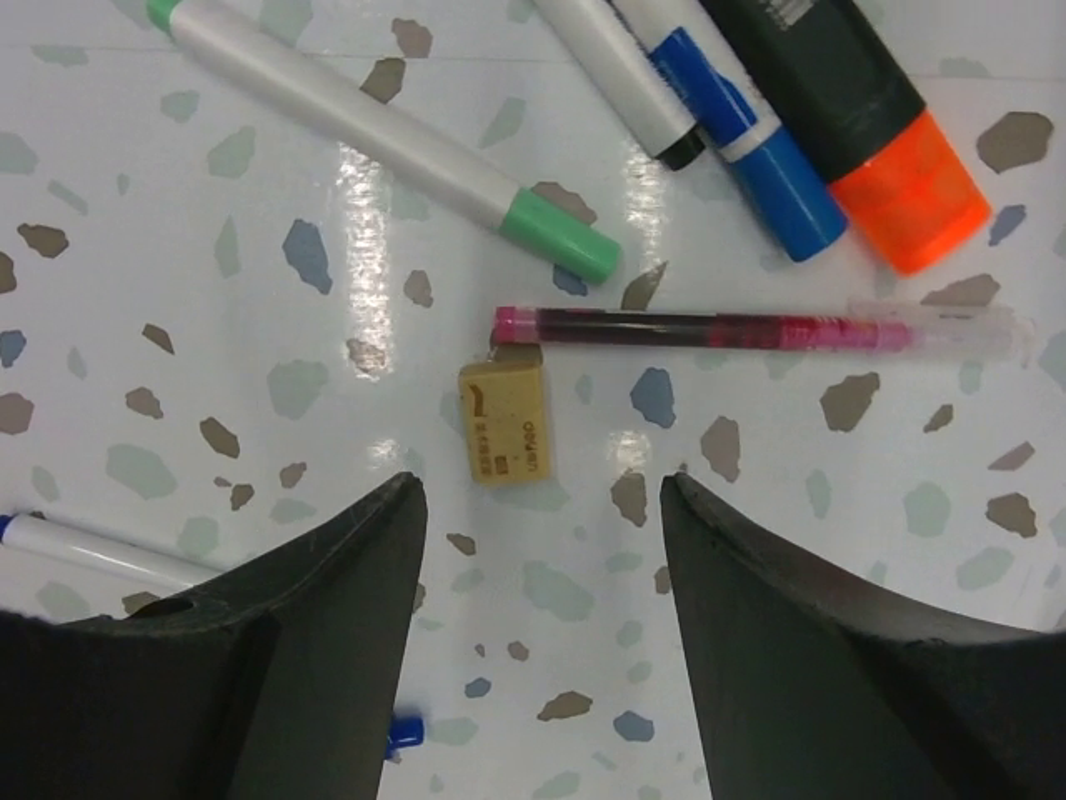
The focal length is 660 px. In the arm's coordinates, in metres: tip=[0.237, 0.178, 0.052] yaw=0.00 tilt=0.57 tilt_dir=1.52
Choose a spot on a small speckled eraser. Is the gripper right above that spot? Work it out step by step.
Small speckled eraser: pixel (502, 392)
Where the gripper would land: (537, 442)
Gap right in the image ≈ -0.009 m
Gap up in the image ≈ 0.015 m
Image right, in the arm's axes = (cos(yaw), sin(yaw)) = (cos(0.00), sin(0.00)) = (1.000, 0.000)
Image up, in the arm's axes = (-sin(yaw), cos(yaw)) = (0.000, 1.000)
Move = gap right × image right + gap up × image up = -0.009 × (1.000, 0.000) + 0.015 × (0.000, 1.000) = (-0.009, 0.015) m
New position = tip + move = (0.237, 0.178) + (-0.009, 0.015) = (0.228, 0.193) m
Distance to move = √((-0.009)² + 0.015²) = 0.017 m
Lined up (within 0.02 m)? 0.017 < 0.02, so yes
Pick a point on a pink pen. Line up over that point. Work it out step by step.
Pink pen: pixel (878, 329)
Where the gripper would land: (537, 442)
Gap right in the image ≈ 0.091 m
Gap up in the image ≈ 0.031 m
Image right, in the arm's axes = (cos(yaw), sin(yaw)) = (cos(0.00), sin(0.00)) = (1.000, 0.000)
Image up, in the arm's axes = (-sin(yaw), cos(yaw)) = (0.000, 1.000)
Move = gap right × image right + gap up × image up = 0.091 × (1.000, 0.000) + 0.031 × (0.000, 1.000) = (0.091, 0.031) m
New position = tip + move = (0.237, 0.178) + (0.091, 0.031) = (0.328, 0.209) m
Distance to move = √(0.091² + 0.031²) = 0.096 m
Lined up before moving (within 0.02 m)? 0.096 ≥ 0.02, so no
